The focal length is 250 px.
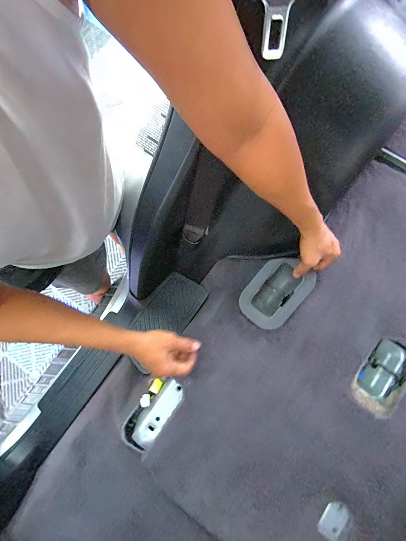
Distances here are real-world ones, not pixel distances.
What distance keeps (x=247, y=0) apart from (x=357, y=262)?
50.5cm

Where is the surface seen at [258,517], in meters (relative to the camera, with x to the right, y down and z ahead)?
(0.103, 0.460, 0.463)

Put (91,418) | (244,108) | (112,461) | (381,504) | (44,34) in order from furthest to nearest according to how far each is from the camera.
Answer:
1. (91,418)
2. (112,461)
3. (381,504)
4. (244,108)
5. (44,34)

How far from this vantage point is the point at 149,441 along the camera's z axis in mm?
524

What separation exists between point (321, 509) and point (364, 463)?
4.65 inches

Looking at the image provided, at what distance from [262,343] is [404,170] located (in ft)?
1.64

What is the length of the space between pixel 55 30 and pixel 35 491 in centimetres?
85.6

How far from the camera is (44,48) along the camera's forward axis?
0.568ft

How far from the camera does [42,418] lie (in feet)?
2.27

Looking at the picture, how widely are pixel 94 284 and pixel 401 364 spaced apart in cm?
76.7

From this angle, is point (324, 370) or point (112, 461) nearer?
point (324, 370)

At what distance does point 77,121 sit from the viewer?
235 mm

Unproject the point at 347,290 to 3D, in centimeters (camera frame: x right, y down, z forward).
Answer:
(31.4, 4.4, 54.0)

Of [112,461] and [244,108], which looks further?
[112,461]

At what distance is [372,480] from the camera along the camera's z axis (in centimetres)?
47.3

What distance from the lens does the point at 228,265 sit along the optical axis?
23.30 inches

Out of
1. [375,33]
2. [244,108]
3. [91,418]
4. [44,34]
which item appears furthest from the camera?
[91,418]

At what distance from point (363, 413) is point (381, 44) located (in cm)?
65.2

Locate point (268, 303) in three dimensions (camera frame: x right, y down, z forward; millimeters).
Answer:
(140, 71, 532)

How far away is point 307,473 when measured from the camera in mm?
472

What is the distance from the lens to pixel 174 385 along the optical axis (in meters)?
0.54

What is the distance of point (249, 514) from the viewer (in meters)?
0.46

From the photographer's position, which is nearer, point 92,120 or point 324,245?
point 92,120
